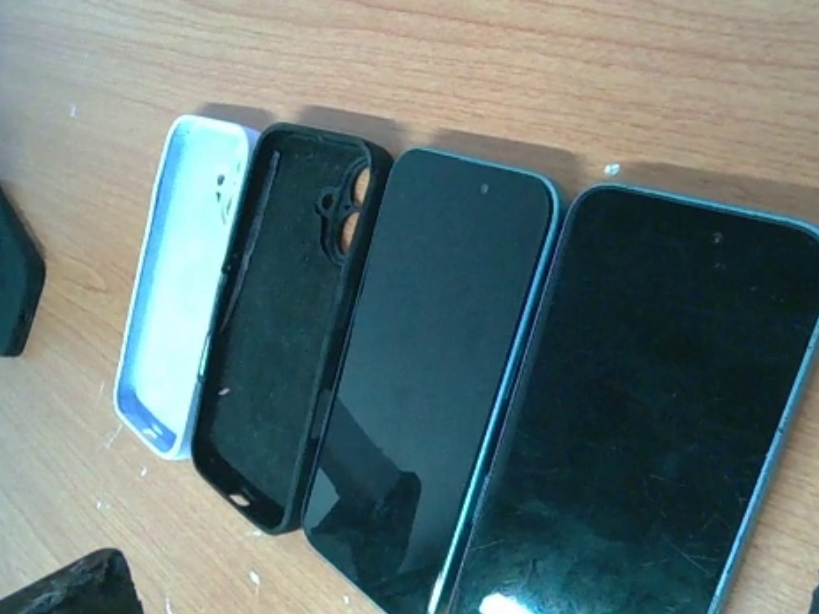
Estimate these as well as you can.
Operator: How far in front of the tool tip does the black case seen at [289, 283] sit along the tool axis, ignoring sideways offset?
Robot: around 18.0cm
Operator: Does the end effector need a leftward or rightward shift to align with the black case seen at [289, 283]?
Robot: left
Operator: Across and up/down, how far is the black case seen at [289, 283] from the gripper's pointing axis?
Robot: left by 7.2cm, down by 3.2cm
